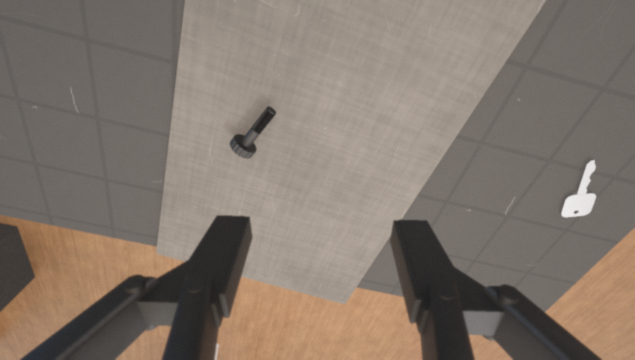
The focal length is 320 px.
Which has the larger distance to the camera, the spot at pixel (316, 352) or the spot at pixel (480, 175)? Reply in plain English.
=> Of the spot at pixel (316, 352) and the spot at pixel (480, 175), the one with the larger depth is the spot at pixel (316, 352).
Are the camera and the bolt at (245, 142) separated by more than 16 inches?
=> no
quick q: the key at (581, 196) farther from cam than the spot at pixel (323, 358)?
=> no
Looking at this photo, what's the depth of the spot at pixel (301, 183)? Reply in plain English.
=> The camera's distance to the spot at pixel (301, 183) comes out to 10.2 inches.
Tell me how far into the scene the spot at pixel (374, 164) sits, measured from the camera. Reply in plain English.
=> The distance from the camera to the spot at pixel (374, 164) is 9.7 inches.
